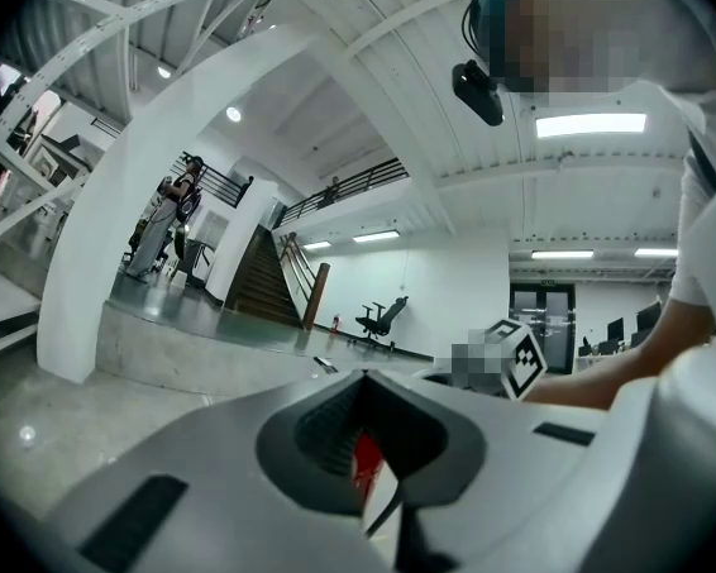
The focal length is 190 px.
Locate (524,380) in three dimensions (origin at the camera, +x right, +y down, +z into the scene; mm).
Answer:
(176, 103, 153)

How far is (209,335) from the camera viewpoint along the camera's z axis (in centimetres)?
81.2

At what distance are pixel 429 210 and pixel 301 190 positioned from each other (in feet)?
18.065

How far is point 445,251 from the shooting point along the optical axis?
10.994ft

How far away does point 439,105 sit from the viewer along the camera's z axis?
55.33 inches

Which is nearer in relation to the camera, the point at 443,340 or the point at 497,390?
the point at 497,390

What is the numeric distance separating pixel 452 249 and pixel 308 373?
321.3cm

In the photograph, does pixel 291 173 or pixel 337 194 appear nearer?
pixel 337 194

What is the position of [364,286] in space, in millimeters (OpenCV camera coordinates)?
(156, 1, 4305)

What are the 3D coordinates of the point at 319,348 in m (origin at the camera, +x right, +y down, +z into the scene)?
(-0.348, 0.561, 1.670)

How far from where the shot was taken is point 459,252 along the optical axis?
3.177 meters

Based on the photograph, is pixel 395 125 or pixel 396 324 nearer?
pixel 395 125

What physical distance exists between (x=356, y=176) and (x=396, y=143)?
2.437 metres

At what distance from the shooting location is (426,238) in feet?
12.098

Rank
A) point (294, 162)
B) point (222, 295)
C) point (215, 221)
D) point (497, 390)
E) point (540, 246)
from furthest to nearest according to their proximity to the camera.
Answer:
1. point (294, 162)
2. point (215, 221)
3. point (540, 246)
4. point (222, 295)
5. point (497, 390)

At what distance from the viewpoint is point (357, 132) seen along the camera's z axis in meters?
4.742

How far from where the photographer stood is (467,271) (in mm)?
3007

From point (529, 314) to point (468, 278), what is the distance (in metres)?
2.842

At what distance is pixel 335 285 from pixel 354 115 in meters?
4.856

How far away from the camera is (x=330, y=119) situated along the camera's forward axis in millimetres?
4481

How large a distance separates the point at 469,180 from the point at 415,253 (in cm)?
187.3

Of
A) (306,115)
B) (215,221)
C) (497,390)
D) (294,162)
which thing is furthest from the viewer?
(294,162)

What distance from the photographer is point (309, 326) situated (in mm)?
3181
